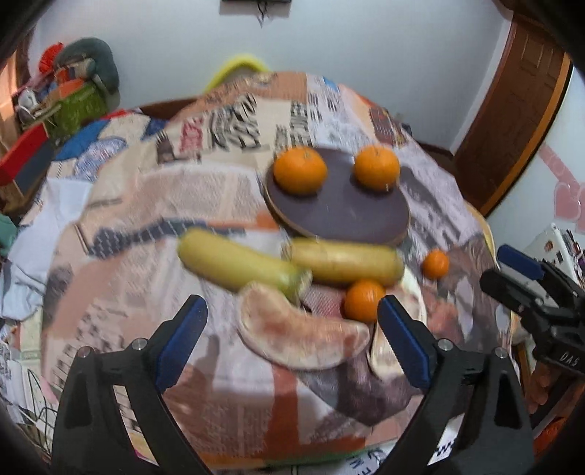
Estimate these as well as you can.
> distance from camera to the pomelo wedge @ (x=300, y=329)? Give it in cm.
~15.1 cm
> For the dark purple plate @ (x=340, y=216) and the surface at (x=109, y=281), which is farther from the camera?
The dark purple plate @ (x=340, y=216)
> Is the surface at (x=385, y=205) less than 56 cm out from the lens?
Yes
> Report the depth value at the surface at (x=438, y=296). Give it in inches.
~8.3 in
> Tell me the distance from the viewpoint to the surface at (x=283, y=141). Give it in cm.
~37.7 cm
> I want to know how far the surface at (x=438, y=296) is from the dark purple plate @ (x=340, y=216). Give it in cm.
~15.3 cm
